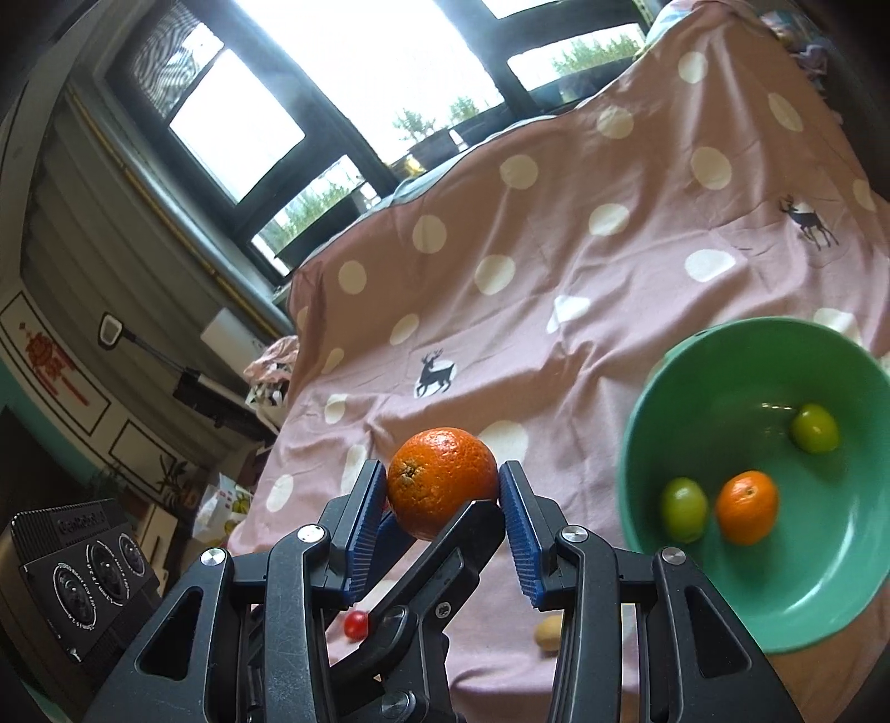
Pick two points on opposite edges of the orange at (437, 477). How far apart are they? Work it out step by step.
Real size ≈ 3.8 cm
Opposite edges: (392, 507), (487, 446)
Size in the image = sqrt((487 - 392)^2 + (507 - 446)^2) = 113 px
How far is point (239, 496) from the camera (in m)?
0.950
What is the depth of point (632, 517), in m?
0.144
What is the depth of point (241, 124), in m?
0.876
